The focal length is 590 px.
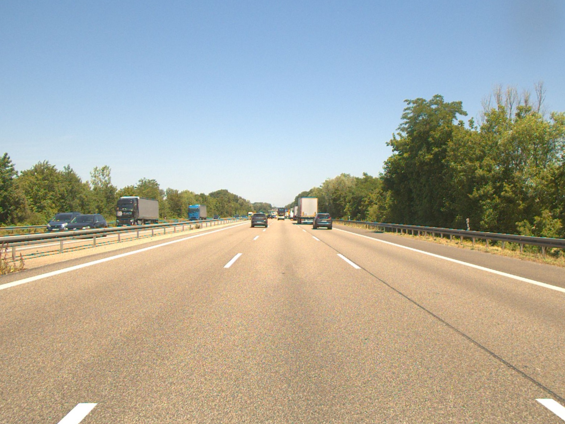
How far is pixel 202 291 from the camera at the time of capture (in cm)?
1143

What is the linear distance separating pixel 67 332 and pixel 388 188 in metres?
58.2

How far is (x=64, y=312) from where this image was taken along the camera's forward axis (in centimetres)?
893

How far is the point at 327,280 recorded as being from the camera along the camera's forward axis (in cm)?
1349

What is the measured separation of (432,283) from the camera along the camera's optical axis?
13.0 meters

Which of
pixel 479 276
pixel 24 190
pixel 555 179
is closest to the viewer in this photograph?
pixel 479 276

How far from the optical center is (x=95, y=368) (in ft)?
19.0

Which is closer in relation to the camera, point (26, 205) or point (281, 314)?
point (281, 314)

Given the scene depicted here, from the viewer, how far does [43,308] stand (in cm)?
947

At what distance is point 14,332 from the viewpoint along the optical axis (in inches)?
295

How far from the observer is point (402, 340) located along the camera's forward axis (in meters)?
7.22

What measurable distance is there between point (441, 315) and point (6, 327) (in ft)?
20.2

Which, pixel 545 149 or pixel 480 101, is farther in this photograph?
pixel 480 101

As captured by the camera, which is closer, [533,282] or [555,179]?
[533,282]

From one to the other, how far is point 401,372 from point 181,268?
11230mm

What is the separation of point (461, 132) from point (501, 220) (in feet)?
32.6

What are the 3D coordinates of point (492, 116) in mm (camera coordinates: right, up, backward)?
(15328, 6651, -42470)

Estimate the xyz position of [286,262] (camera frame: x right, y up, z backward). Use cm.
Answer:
(14, -151, -1837)

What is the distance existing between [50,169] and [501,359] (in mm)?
81079

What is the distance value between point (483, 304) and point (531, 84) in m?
41.5

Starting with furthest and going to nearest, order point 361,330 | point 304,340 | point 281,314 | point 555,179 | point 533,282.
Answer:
point 555,179 > point 533,282 > point 281,314 > point 361,330 > point 304,340

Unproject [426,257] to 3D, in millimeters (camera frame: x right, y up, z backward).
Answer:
(5181, -1567, -21065)

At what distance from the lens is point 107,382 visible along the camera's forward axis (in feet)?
17.6
